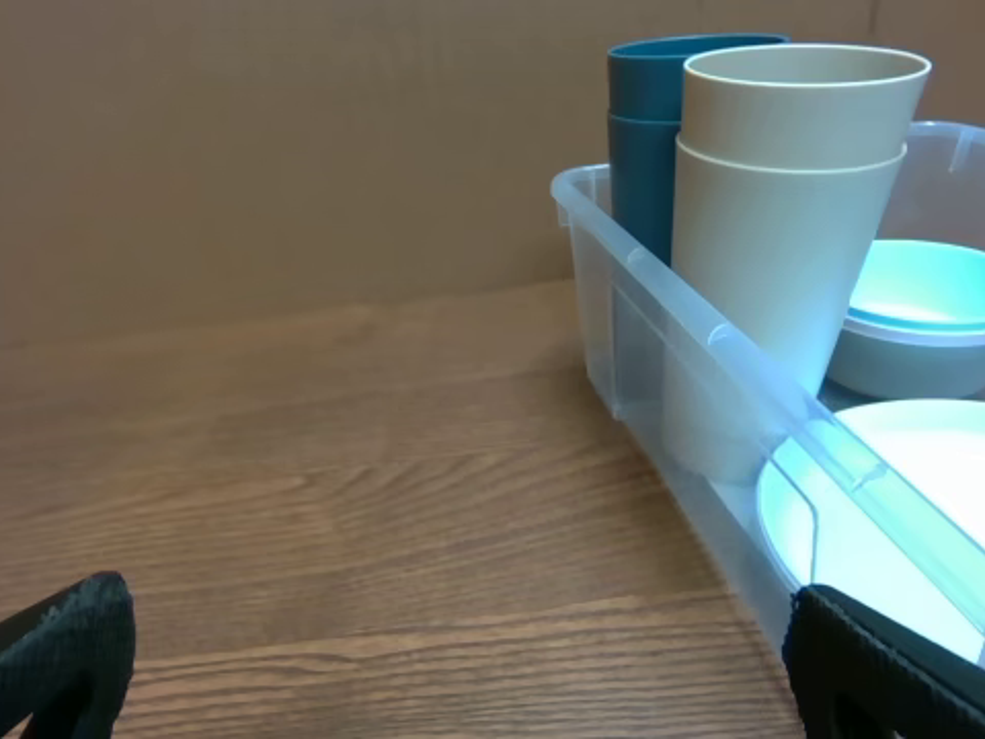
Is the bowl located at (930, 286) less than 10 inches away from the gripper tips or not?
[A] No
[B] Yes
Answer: A
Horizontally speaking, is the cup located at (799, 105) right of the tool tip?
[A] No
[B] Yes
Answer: B
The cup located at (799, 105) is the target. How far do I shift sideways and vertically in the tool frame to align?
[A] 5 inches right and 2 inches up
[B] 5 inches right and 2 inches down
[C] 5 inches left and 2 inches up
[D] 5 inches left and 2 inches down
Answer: A
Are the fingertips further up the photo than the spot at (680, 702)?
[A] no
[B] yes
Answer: B
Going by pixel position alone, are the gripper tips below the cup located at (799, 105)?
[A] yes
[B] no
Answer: A
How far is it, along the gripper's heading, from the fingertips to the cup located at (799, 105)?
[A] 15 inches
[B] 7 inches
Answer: B
